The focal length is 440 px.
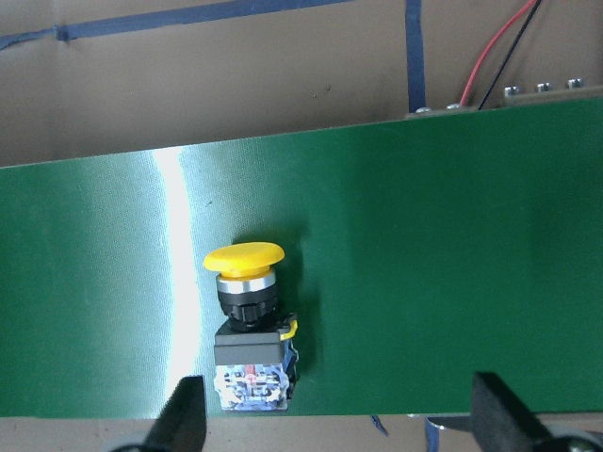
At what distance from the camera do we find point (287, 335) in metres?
0.211

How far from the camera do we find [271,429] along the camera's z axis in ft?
1.057

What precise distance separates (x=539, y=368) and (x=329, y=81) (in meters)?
0.202

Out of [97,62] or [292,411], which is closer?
[292,411]

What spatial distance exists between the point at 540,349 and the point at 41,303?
27.2 centimetres

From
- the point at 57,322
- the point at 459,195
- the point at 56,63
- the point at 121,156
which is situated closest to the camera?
the point at 459,195

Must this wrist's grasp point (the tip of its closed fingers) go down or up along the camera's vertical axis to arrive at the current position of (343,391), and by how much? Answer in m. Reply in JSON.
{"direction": "down", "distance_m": 0.030}

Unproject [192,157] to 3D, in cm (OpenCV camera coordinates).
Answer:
(-5.8, -3.6, 22.8)

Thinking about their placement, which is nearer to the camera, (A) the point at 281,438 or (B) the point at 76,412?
(B) the point at 76,412

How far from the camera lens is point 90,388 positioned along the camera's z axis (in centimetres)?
25.5

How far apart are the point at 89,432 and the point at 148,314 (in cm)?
17.6

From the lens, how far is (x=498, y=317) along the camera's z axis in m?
0.216

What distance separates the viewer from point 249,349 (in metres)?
0.208

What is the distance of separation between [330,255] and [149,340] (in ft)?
0.373

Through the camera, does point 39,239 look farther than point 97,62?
No

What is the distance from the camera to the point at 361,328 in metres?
0.227

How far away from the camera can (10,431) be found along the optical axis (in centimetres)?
35.8

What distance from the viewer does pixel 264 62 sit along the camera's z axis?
28.5 centimetres

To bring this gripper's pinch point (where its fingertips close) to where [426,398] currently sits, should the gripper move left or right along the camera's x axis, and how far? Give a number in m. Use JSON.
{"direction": "right", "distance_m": 0.052}

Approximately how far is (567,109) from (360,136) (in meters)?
0.094

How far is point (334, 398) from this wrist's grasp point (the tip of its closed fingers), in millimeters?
81

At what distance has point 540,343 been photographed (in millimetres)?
215

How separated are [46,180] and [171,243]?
0.079m

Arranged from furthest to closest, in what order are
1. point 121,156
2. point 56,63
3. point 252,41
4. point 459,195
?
point 56,63, point 252,41, point 121,156, point 459,195

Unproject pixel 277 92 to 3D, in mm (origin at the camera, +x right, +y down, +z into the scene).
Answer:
(-17, -87, 286)

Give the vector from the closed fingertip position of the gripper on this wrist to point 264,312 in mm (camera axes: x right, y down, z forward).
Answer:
(-31, -16, 52)

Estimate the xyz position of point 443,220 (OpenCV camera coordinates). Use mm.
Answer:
(68, -3, 214)
